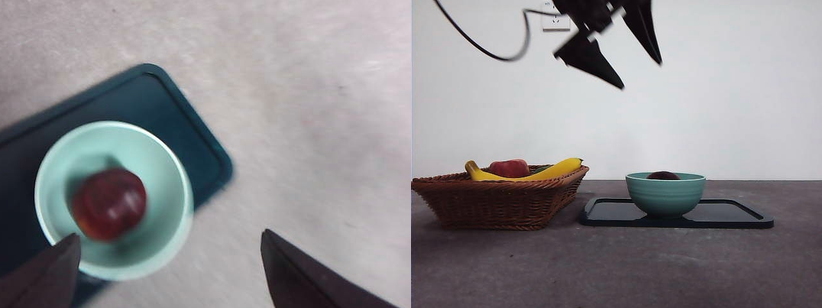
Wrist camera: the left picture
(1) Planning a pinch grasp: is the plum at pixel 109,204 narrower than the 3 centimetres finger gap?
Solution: no
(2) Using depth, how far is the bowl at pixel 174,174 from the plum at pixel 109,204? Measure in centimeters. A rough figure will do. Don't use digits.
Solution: six centimetres
